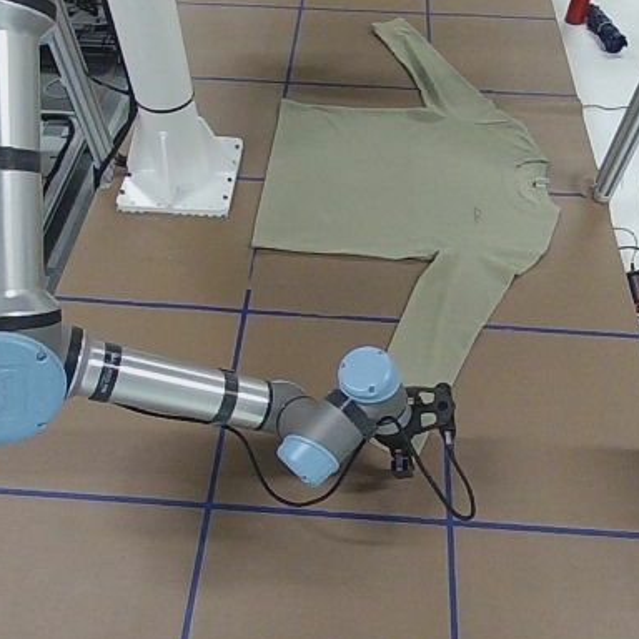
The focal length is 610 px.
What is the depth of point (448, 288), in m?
1.289
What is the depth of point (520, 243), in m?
1.363
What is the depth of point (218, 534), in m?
0.996
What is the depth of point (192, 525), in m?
1.005
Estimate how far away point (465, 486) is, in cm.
103.7
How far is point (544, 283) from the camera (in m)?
1.302
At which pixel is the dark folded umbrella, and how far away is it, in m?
(611, 39), 1.968 m
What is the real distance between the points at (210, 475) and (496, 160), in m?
1.028
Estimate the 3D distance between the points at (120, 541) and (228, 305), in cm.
49.7
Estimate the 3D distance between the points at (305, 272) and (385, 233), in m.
0.210
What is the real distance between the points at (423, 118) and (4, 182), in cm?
124.7
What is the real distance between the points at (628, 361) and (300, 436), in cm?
73.8
